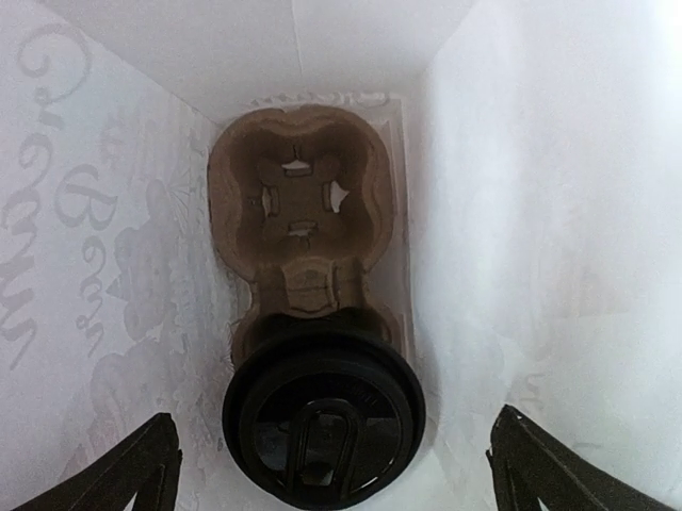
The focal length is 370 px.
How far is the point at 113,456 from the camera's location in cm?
6.6

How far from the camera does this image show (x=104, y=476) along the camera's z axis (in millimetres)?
58

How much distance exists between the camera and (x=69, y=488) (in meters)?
0.051

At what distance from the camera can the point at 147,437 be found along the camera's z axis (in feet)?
0.253

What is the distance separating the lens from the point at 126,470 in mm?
65

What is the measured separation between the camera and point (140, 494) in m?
0.075

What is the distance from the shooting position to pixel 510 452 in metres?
0.081
